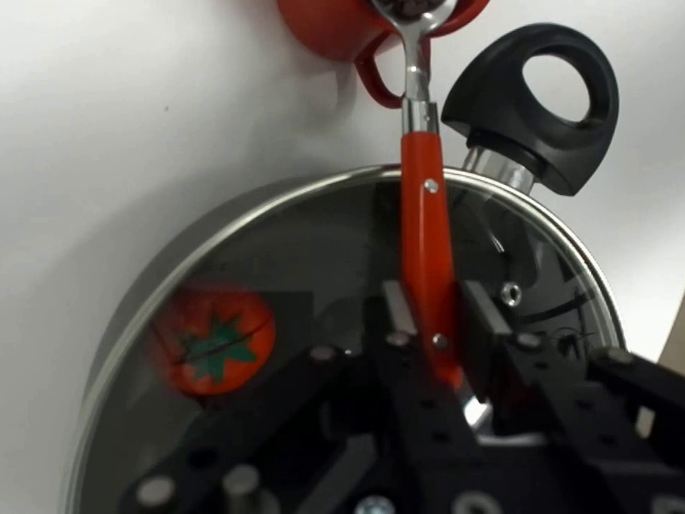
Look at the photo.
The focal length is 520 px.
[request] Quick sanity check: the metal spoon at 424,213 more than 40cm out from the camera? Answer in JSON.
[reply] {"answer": false}
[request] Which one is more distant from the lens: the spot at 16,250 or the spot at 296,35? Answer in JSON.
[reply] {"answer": "spot at 296,35"}
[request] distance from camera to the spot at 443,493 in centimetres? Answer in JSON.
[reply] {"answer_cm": 7.5}
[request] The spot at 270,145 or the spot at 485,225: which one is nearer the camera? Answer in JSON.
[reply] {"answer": "spot at 485,225"}
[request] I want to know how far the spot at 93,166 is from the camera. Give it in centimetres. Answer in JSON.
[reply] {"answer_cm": 25.1}
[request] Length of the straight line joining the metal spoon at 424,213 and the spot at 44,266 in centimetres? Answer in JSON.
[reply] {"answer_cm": 18.6}
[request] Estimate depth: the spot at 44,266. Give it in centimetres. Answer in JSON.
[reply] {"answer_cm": 24.8}
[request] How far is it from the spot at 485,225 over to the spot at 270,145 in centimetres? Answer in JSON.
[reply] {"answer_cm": 12.4}
